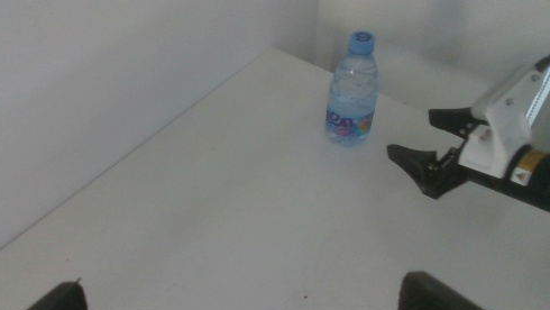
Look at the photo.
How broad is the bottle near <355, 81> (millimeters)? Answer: Just about 61 mm.
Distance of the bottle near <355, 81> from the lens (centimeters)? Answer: Roughly 64.9 cm.
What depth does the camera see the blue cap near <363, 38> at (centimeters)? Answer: Somewhere near 62.0 cm.
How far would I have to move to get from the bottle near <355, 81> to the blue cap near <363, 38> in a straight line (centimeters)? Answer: My estimate is 5.4 cm.
